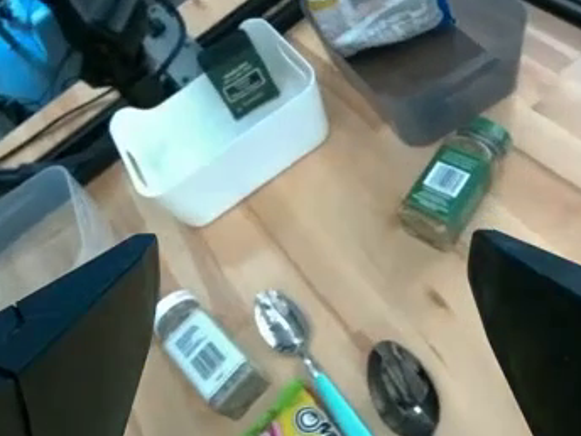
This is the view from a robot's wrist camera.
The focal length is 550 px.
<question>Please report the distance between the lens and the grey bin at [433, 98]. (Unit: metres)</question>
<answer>0.456 metres</answer>
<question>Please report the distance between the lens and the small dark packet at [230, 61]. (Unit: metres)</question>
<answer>0.557 metres</answer>
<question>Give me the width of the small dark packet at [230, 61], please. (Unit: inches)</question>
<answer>2.1 inches</answer>
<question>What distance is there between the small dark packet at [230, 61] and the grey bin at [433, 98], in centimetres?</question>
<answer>20.9 centimetres</answer>
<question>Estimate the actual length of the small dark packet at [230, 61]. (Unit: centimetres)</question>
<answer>8.1 centimetres</answer>
